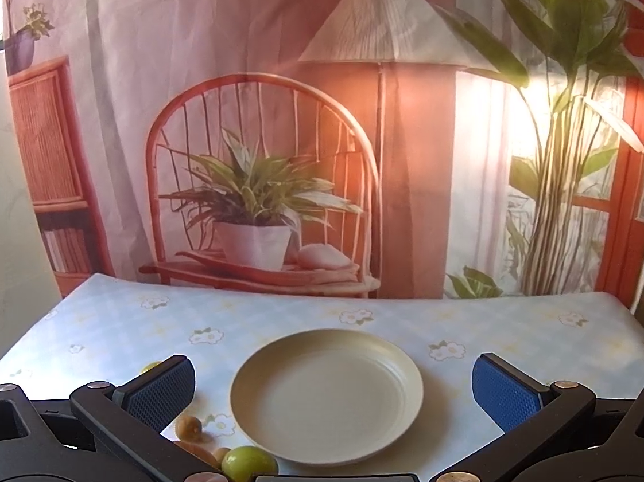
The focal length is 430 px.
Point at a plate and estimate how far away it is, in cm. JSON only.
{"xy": [319, 396], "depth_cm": 43.5}
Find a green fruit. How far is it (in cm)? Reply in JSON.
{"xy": [243, 463], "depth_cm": 31.6}
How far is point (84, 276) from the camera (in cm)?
81.9
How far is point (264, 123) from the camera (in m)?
0.62
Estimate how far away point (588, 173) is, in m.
0.58
